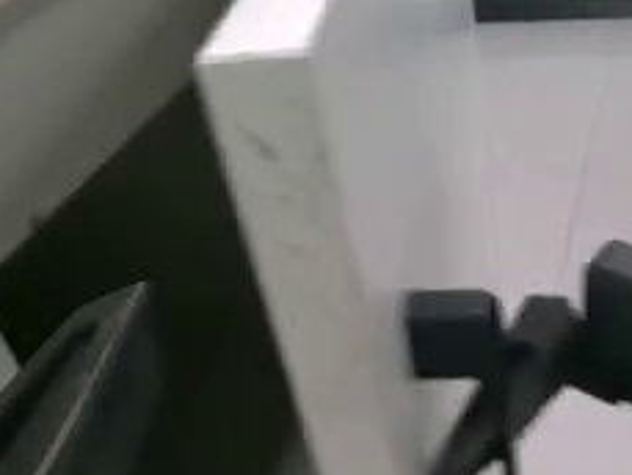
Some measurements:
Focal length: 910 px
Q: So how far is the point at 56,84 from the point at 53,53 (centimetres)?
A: about 0.7cm
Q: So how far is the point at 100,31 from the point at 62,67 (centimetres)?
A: about 2.3cm
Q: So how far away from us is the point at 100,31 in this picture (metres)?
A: about 0.253m
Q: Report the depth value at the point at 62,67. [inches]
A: about 9.2in
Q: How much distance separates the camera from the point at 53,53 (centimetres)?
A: about 23.1cm
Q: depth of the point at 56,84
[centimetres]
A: about 23.2cm
